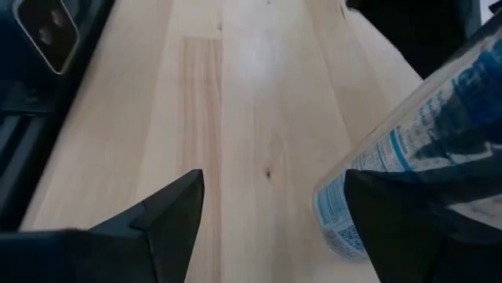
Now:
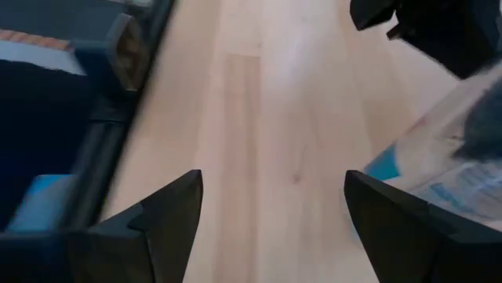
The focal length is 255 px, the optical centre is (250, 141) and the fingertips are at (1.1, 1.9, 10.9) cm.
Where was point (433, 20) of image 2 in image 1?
out of view
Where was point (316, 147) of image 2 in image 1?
[288, 138]
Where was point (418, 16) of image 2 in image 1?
out of view
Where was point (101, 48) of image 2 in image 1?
[7, 15]
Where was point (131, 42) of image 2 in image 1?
[55, 14]
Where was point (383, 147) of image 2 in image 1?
[362, 137]
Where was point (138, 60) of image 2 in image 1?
[72, 40]
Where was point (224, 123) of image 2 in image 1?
[181, 112]
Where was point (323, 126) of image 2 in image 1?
[295, 117]
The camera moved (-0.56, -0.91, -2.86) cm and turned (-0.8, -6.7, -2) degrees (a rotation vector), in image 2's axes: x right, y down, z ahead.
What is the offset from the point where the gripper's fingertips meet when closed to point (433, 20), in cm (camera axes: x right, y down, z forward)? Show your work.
In image 1: out of view, so can't triangulate
Estimated depth ~ 14.5 cm
Right of the camera = (x - centre x) * depth / focal length = (433 - 250) * 14.5 / 255 = 10.4 cm
Down from the camera = (y - centre y) * depth / focal length = (20 - 141) * 14.5 / 255 = -6.9 cm
From the fingertips = (right, down, depth) - fingertips = (10.4, -6.9, 14.5) - (1.1, 1.9, 10.9) = (9.3, -8.8, 3.6) cm
If I closed now, would that point be between the fingertips? no
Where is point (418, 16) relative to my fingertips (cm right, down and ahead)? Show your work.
In image 1: out of view, so can't triangulate
Estimated depth ~ 14.7 cm
Right of the camera = (x - centre x) * depth / focal length = (418 - 250) * 14.7 / 255 = 9.7 cm
Down from the camera = (y - centre y) * depth / focal length = (16 - 141) * 14.7 / 255 = -7.2 cm
From the fingertips = (right, down, depth) - fingertips = (9.7, -7.2, 14.7) - (1.1, 1.9, 10.9) = (8.6, -9.1, 3.8) cm
If I closed now, would that point be between the fingertips? no
